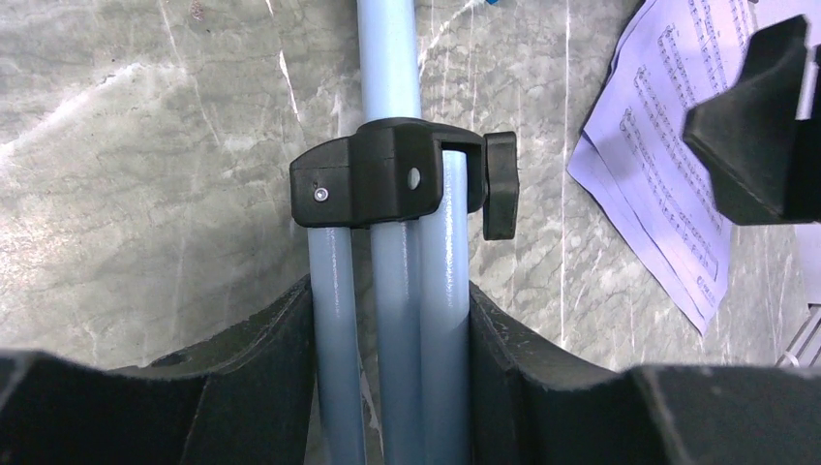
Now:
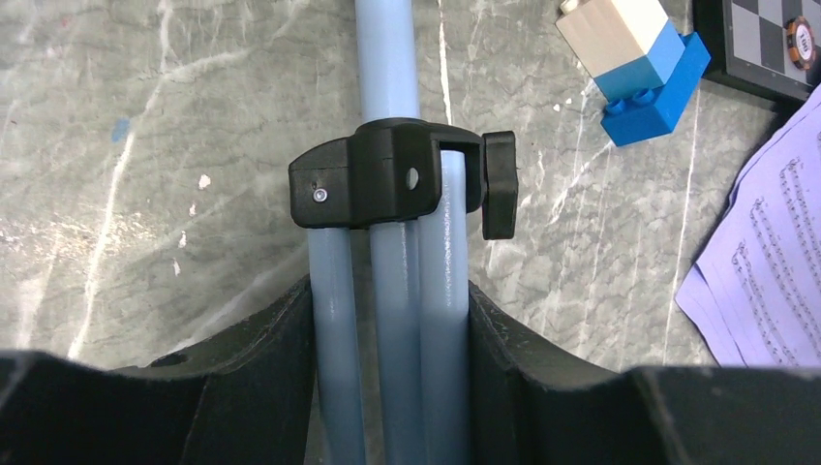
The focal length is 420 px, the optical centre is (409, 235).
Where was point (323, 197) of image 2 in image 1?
moved
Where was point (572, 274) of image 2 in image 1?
hidden
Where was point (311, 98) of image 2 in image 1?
out of view
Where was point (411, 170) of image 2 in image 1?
moved
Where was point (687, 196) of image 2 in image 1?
[567, 63]
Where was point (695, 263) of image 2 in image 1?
[584, 133]
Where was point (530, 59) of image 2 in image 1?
out of view
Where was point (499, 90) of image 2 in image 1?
out of view
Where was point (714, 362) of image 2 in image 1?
[615, 233]
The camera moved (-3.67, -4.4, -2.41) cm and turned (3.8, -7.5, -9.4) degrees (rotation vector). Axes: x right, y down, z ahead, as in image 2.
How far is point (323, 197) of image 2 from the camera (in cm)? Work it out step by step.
Match in image 1: it moved, so can't triangulate
Depth by eye ≈ 11.5 cm
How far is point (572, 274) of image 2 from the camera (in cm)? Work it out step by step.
Match in image 1: hidden, so can't triangulate
Depth by eye ≈ 21.8 cm
